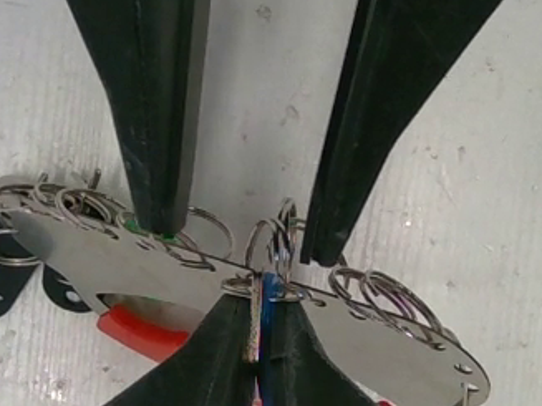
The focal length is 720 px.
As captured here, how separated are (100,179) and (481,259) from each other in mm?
145

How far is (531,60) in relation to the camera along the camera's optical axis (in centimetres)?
27.4

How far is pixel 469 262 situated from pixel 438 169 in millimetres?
38

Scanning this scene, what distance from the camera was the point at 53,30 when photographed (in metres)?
0.250

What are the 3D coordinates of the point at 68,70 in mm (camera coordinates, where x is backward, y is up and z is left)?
(-251, 46, 70)

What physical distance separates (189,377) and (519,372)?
0.216 metres

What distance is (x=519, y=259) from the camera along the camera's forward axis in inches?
10.88

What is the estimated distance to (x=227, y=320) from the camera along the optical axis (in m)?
0.125

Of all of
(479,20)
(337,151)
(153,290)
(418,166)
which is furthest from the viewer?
(418,166)

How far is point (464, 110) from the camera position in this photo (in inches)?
10.66

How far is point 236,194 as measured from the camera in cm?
26.1

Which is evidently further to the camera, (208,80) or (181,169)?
(208,80)

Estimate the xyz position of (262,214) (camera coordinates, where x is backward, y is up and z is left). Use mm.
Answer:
(-262, -4, 3)

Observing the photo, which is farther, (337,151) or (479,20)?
(337,151)

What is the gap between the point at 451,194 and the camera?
27.1 centimetres

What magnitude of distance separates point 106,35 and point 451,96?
17.6 cm

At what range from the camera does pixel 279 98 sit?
0.261 meters

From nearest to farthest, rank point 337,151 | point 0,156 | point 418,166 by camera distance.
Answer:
point 337,151 → point 0,156 → point 418,166

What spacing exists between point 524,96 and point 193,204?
0.435 ft

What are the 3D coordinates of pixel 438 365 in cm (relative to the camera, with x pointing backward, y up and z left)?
(-17.3, -4.0, -4.1)

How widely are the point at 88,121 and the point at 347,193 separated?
141 millimetres

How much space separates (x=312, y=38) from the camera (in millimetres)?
262

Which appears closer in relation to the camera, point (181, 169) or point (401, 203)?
point (181, 169)
